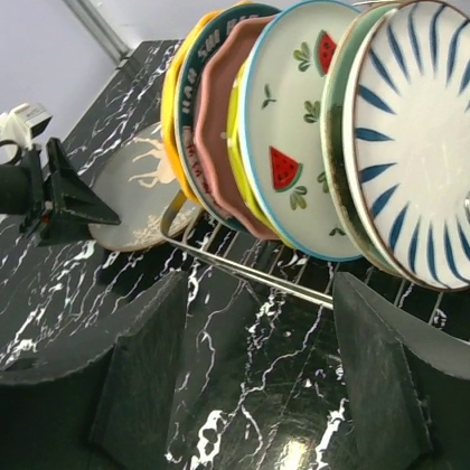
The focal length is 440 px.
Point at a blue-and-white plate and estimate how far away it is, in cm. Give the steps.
Pixel: (436, 181)
Endpoints: (416, 2), (449, 288)
Span in pixels = √((449 - 416)² + (288 - 2)²) = 288 px
Actual span ≈ 19.7 cm
Distance from the camera = focal length · actual span / span in pixels = 440 · 19.7 / 288 = 30.1 cm
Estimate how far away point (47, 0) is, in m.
0.775
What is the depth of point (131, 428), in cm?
8.8
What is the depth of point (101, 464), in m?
0.073
